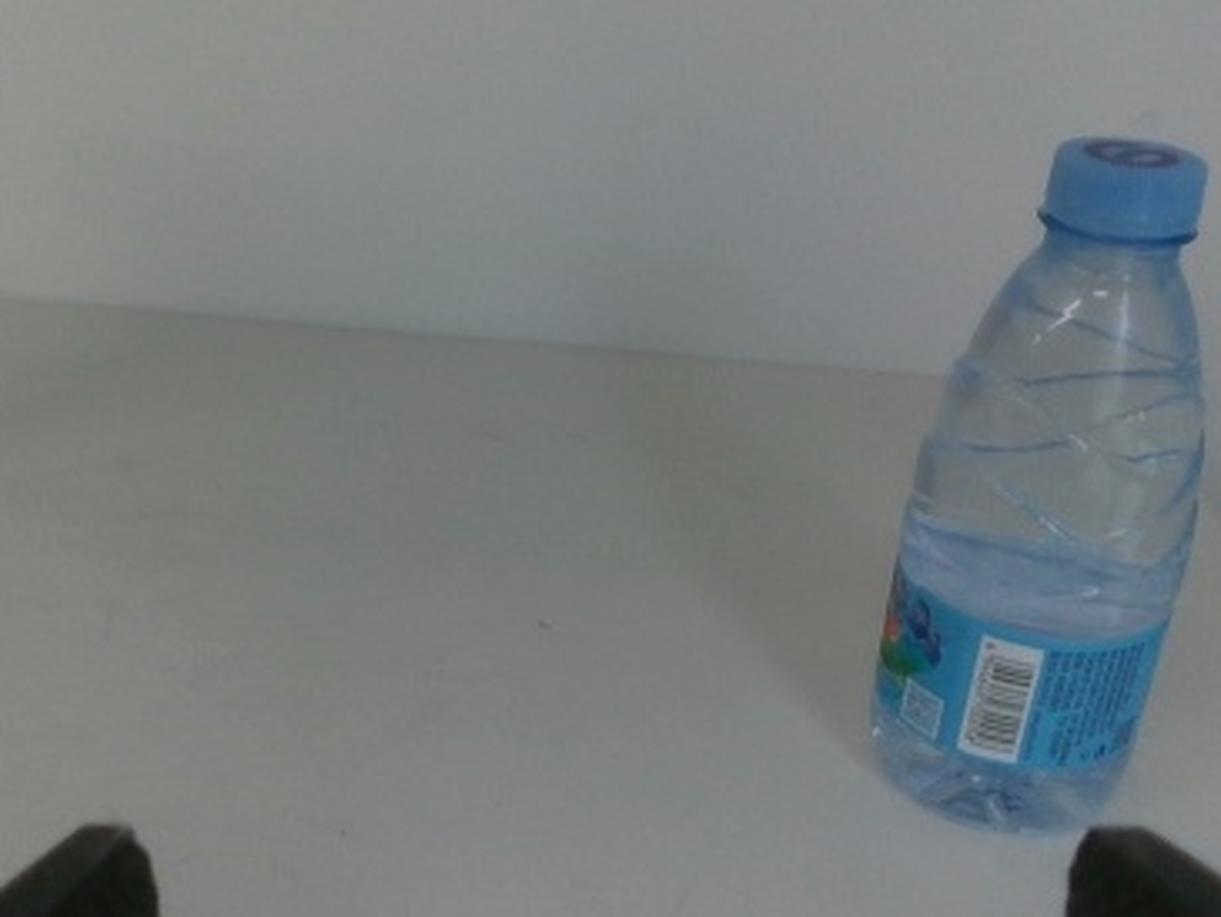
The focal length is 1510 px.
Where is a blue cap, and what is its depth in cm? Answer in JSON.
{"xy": [1122, 192], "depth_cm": 31.5}
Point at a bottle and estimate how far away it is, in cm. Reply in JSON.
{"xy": [1055, 490], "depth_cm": 34.3}
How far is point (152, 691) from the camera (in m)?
0.414
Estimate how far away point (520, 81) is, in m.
0.603
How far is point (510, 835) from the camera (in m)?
0.373
